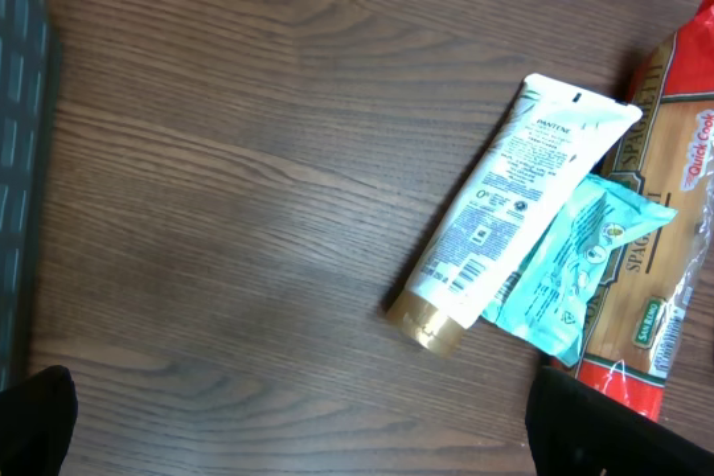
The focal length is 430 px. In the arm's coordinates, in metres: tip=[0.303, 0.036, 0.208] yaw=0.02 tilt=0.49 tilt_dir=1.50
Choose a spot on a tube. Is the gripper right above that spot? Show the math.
Tube: at (566, 123)
Spot straight below the gripper: (277, 295)
Error right in the picture ≈ 0.192 m
Error up in the picture ≈ 0.120 m
Picture right, in the arm's axes = (cos(yaw), sin(yaw)) = (cos(0.02), sin(0.02)) = (1.000, 0.020)
Picture up, in the arm's axes = (-sin(yaw), cos(yaw)) = (-0.020, 1.000)
Move = error right × picture right + error up × picture up = 0.192 × (1.000, 0.020) + 0.120 × (-0.020, 1.000) = (0.190, 0.124) m
Goal = tip + move = (0.303, 0.036) + (0.190, 0.124) = (0.493, 0.160) m
Length of the move = √(0.190² + 0.124²) = 0.227 m
Lined up (within 0.02 m)? 0.227 ≥ 0.02, so no
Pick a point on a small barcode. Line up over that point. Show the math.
Small barcode: at (472, 269)
Spot straight below the gripper: (277, 295)
Error right in the picture ≈ 0.122 m
Error up in the picture ≈ 0.022 m
Picture right, in the arm's axes = (cos(yaw), sin(yaw)) = (cos(0.02), sin(0.02)) = (1.000, 0.020)
Picture up, in the arm's axes = (-sin(yaw), cos(yaw)) = (-0.020, 1.000)
Move = error right × picture right + error up × picture up = 0.122 × (1.000, 0.020) + 0.022 × (-0.020, 1.000) = (0.122, 0.024) m
Goal = tip + move = (0.303, 0.036) + (0.122, 0.024) = (0.425, 0.060) m
Length of the move = √(0.122² + 0.024²) = 0.124 m
Lined up before the move (within 0.02 m)? 0.124 ≥ 0.02, so no
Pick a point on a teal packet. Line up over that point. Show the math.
Teal packet: at (607, 216)
Spot straight below the gripper: (277, 295)
Error right in the picture ≈ 0.214 m
Error up in the picture ≈ 0.057 m
Picture right, in the arm's axes = (cos(yaw), sin(yaw)) = (cos(0.02), sin(0.02)) = (1.000, 0.020)
Picture up, in the arm's axes = (-sin(yaw), cos(yaw)) = (-0.020, 1.000)
Move = error right × picture right + error up × picture up = 0.214 × (1.000, 0.020) + 0.057 × (-0.020, 1.000) = (0.213, 0.061) m
Goal = tip + move = (0.303, 0.036) + (0.213, 0.061) = (0.516, 0.097) m
Length of the move = √(0.213² + 0.061²) = 0.222 m
Lined up before the move (within 0.02 m)? 0.222 ≥ 0.02, so no
